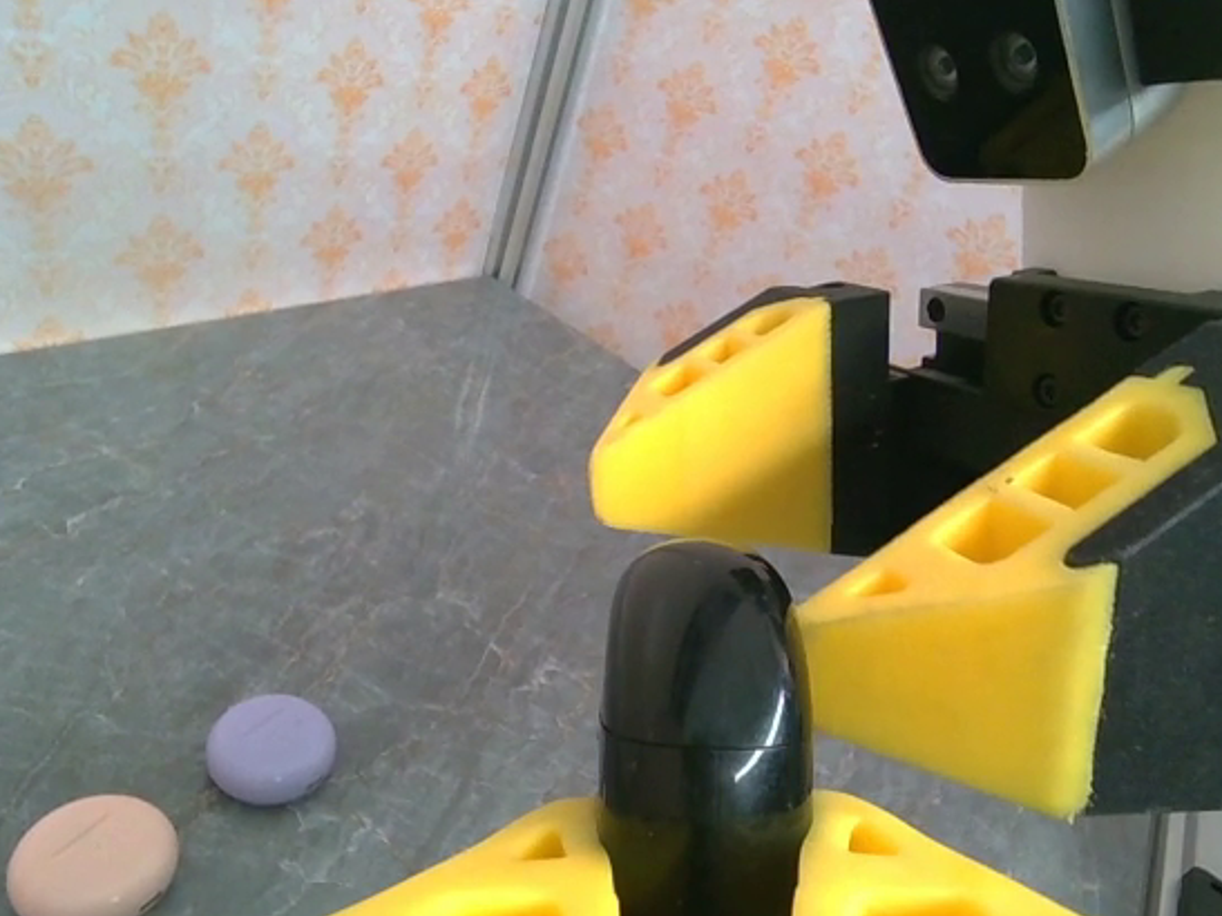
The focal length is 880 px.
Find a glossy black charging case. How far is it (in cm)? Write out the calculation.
Location: (700, 751)
Edge pixels: (599, 773), (812, 773)
Size in the image = 812 - 599 = 213 px
Actual size ~ 1.9 cm
Distance = focal length * actual size / size in the image = 880 * 1.9 / 213 = 7.8 cm
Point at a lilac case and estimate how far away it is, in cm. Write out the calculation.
Location: (271, 747)
Edge pixels: (271, 695), (271, 805)
Size in the image = 805 - 695 = 110 px
Actual size ~ 4.7 cm
Distance = focal length * actual size / size in the image = 880 * 4.7 / 110 = 37.6 cm
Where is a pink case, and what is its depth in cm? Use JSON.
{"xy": [92, 863], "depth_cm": 29.9}
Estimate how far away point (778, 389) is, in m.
0.181
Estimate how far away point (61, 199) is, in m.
0.520
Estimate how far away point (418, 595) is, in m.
0.480
